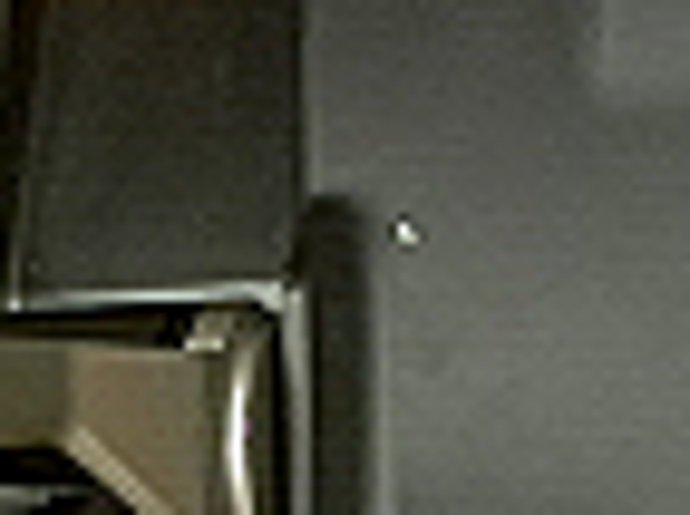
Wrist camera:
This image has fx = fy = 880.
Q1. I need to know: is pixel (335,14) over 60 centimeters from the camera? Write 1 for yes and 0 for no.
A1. 0

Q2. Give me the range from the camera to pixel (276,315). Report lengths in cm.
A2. 37.8 centimeters

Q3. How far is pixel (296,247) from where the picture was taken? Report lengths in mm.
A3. 407 millimeters

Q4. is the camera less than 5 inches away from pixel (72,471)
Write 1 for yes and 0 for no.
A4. 0

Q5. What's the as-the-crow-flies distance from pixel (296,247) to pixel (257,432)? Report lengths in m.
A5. 0.099 meters

